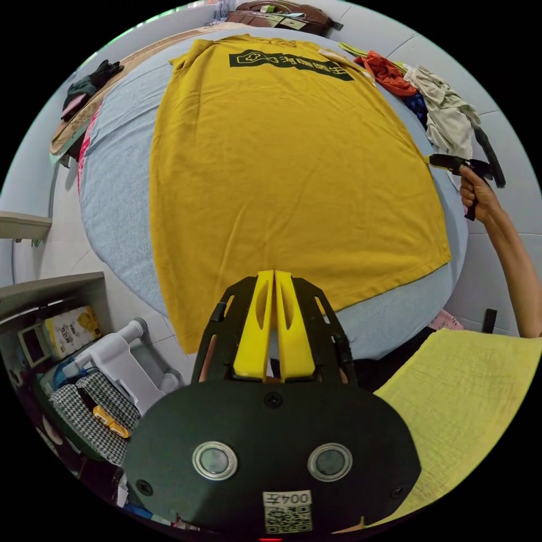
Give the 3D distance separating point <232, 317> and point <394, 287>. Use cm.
25.7 cm
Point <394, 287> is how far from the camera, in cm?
21.7 cm
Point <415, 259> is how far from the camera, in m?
0.221 m
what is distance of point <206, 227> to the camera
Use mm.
161 mm
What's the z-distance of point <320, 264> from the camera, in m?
0.187 m
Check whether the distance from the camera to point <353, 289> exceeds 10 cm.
yes
